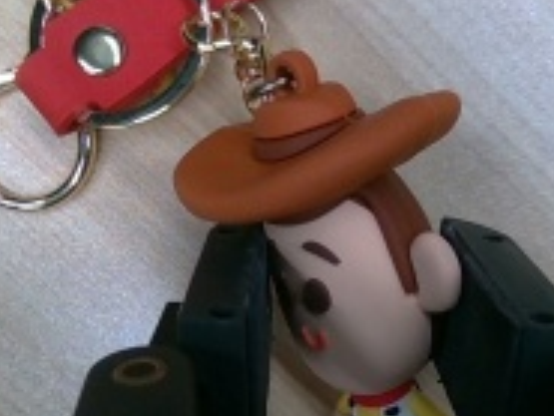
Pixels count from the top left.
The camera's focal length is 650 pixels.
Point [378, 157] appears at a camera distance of 8 centimetres.
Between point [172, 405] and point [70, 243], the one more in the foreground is point [172, 405].
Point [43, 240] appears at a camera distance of 11 centimetres.
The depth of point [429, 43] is 11 centimetres.
